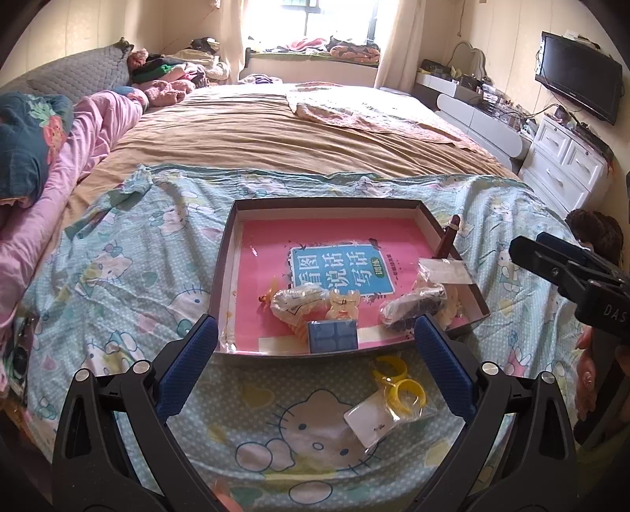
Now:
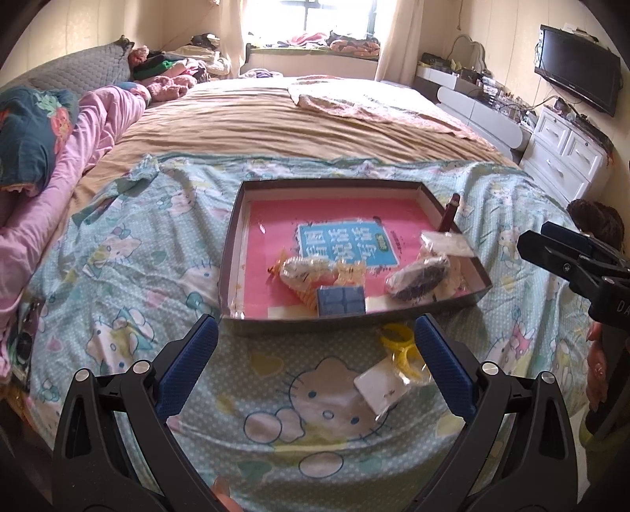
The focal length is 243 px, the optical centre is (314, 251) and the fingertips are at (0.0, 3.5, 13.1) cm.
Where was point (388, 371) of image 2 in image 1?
[379, 405]
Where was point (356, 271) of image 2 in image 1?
[349, 302]
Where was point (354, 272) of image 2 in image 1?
[347, 304]
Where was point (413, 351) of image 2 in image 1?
[405, 385]
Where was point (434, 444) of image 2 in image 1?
[422, 474]
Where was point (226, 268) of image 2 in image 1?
[217, 295]
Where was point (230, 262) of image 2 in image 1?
[220, 288]
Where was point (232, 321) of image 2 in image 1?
[222, 354]
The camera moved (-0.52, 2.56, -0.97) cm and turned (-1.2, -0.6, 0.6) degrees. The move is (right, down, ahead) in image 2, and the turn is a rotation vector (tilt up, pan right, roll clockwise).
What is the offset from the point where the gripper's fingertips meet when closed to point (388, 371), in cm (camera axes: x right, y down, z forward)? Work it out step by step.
Same point in image 1: (379, 405)
Lens distortion: too large to triangulate
Depth by eye ≈ 19.2 cm
Right of the camera ≈ 6.6 cm
Down from the camera ≈ 10.8 cm
From the fingertips = (right, down, depth) - fingertips = (6.6, 10.8, 19.2) - (0.0, 3.5, 13.1) = (6.6, 7.3, 6.1) cm
Between the fingers? no
